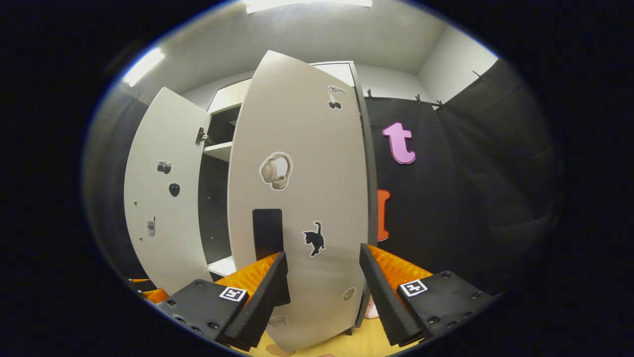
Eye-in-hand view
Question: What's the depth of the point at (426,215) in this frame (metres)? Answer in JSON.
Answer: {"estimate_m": 0.717}

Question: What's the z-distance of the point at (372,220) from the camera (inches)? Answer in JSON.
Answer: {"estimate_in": 12.2}

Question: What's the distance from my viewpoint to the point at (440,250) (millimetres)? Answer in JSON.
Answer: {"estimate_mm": 656}

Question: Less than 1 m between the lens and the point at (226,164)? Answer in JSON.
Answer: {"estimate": true}

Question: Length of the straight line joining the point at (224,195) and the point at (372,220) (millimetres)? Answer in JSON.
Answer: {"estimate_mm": 555}

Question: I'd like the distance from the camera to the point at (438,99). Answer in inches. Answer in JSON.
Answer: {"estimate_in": 46.8}

